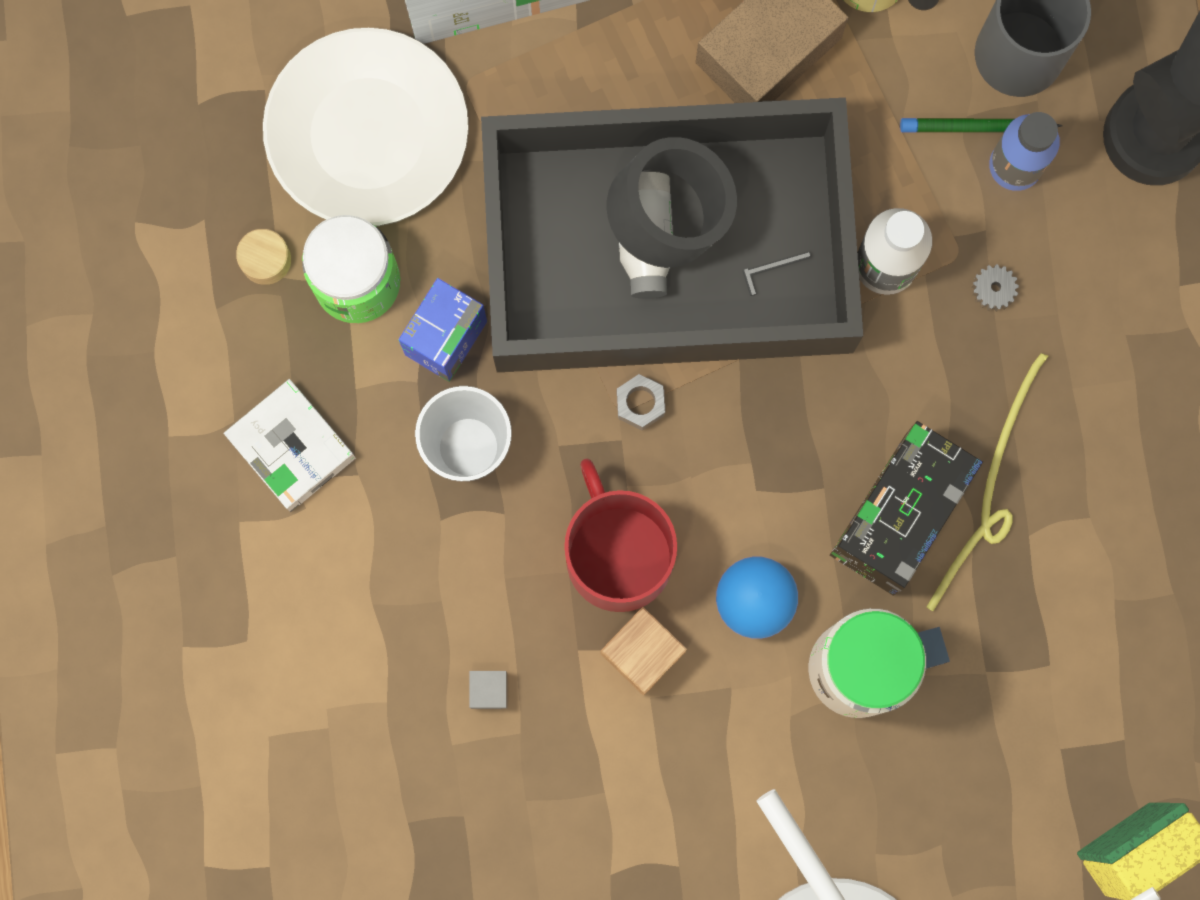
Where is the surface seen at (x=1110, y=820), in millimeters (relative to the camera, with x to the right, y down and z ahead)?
(417, 303, 1895)

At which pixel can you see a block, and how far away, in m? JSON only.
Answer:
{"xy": [488, 689], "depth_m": 1.881}

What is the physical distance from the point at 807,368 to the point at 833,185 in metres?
0.154

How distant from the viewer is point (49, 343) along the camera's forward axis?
195.2 cm

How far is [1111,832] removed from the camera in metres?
1.449

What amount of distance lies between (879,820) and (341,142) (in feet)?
2.379

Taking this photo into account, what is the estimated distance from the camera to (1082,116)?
6.501 feet

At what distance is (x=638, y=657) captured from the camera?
1865mm

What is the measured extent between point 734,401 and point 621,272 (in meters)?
0.145

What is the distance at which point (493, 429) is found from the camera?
192.9cm

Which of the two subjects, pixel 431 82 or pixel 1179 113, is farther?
pixel 431 82

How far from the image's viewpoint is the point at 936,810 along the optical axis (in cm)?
189.6

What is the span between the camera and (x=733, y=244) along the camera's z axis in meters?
1.960

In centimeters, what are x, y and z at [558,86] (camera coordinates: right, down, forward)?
(-3.5, -31.1, 198.3)

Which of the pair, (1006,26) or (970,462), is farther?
(1006,26)

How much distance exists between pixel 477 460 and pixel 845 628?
1.162 ft

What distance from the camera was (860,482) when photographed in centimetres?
193.5

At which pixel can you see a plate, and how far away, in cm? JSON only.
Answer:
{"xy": [365, 126], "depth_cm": 197.6}
